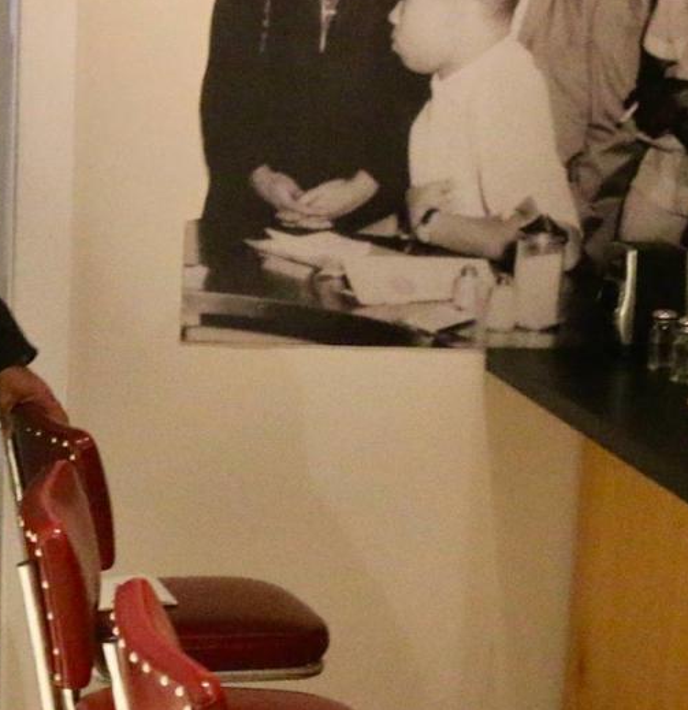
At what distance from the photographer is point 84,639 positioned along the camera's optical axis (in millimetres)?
2288

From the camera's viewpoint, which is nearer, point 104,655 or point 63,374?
point 104,655

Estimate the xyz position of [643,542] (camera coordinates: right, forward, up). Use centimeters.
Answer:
(48, 323, -30)

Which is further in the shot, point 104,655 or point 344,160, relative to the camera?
point 344,160

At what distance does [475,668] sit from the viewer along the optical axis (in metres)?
3.56

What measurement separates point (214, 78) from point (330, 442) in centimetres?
65

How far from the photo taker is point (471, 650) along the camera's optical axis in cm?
355

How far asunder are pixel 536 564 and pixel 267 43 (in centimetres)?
103

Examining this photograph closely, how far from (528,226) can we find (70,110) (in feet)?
2.62

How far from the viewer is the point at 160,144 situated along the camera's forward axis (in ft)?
10.8

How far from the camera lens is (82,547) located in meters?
2.37

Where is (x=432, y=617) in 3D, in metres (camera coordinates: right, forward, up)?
(0.16, 3.52, -0.46)

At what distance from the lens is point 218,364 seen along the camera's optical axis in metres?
3.37

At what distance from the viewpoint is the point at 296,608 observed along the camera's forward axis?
2.89m

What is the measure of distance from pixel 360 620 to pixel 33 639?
123 centimetres

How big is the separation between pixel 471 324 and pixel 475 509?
13.1 inches

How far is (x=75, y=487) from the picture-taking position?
245 centimetres

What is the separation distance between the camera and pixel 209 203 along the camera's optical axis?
331cm

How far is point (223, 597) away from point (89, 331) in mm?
627

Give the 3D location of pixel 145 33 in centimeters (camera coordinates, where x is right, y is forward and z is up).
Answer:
(-32, 324, 52)

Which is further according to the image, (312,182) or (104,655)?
(312,182)
